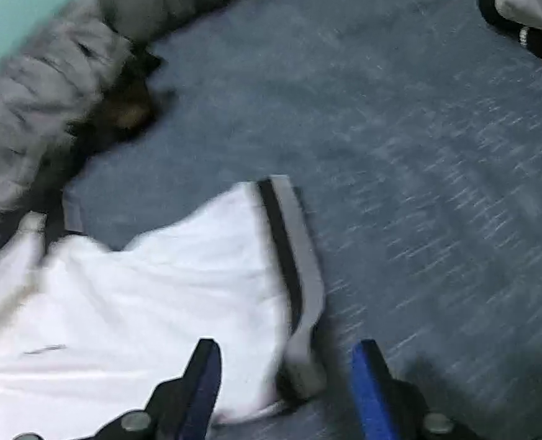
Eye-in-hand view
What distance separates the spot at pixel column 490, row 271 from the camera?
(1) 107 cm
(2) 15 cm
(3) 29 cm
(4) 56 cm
(2) 15 cm
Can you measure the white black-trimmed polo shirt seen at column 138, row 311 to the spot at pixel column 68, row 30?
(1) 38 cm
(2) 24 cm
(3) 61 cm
(3) 61 cm
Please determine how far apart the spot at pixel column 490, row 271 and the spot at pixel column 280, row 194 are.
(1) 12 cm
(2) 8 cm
(1) 12 cm
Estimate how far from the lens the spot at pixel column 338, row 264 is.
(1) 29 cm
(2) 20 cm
(2) 20 cm
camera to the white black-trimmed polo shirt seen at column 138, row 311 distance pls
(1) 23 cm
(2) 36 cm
(1) 23 cm
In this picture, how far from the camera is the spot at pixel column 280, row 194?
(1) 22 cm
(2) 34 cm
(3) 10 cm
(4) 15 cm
(1) 22 cm
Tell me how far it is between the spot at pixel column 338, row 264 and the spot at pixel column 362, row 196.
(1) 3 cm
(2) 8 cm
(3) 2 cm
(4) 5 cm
(4) 5 cm
